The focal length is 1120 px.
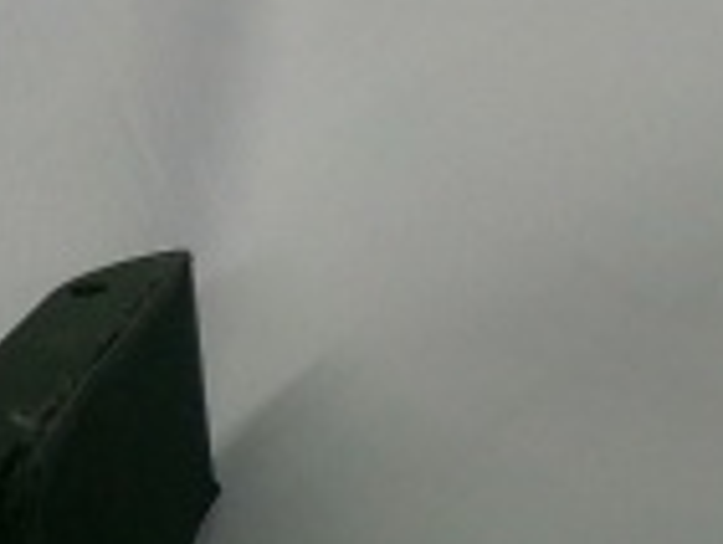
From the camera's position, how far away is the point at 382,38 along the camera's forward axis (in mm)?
131

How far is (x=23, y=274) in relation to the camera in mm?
120

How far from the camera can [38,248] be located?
0.12 m

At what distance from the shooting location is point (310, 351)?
0.368ft

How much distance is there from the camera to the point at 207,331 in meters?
0.11

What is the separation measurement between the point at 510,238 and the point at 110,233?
42mm

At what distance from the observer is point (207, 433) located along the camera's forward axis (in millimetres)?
106

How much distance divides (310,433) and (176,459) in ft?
0.07

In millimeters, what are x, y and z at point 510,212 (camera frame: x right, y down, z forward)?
(16, -6, 118)

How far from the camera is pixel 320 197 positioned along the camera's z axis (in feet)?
0.40

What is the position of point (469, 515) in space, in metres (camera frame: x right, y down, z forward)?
(0.010, 0.023, 0.102)

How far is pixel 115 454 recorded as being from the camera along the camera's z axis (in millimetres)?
77

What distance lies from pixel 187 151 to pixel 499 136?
0.03 meters

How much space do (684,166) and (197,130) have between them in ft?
0.18

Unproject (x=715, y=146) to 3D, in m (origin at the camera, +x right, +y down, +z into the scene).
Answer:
(0.039, -0.014, 0.119)

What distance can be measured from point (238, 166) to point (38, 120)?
24 mm

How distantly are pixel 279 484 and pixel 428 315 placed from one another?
0.02 metres

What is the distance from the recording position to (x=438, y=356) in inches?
4.34
